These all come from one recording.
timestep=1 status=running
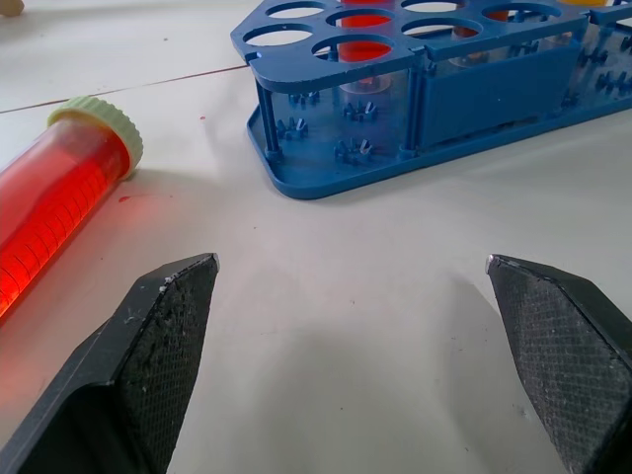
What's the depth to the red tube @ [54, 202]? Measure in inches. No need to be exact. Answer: 5
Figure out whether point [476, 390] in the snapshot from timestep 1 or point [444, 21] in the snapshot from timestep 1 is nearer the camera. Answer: point [476, 390] in the snapshot from timestep 1
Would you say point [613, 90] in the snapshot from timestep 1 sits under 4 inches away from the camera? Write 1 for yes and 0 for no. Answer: 0
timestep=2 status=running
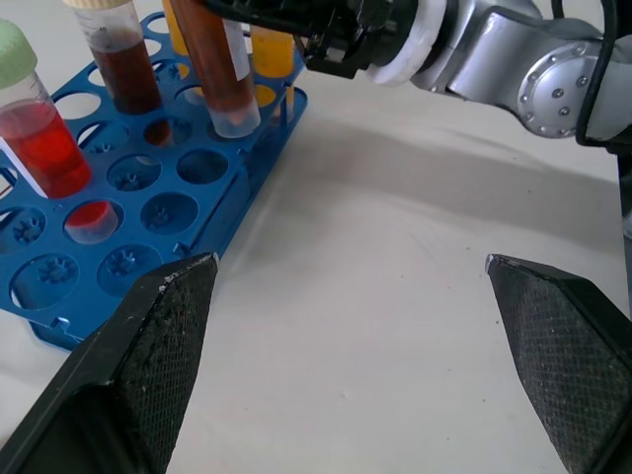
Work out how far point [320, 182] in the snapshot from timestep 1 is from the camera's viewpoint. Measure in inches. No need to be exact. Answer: 6
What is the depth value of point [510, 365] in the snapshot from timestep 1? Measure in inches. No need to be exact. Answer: 4
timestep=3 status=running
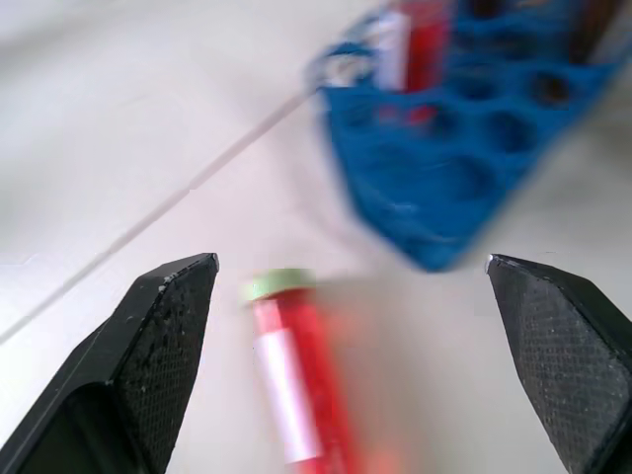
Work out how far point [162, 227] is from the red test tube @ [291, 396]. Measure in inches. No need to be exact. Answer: 5
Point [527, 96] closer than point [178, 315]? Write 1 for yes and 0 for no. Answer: 0
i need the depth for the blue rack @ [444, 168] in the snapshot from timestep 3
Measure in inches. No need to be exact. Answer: 8
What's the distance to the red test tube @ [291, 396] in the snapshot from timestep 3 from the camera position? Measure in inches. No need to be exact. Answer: 7
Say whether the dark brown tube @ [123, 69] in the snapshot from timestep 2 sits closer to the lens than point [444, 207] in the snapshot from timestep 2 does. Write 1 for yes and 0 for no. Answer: 1
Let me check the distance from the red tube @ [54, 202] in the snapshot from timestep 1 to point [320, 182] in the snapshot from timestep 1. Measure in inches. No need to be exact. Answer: 4
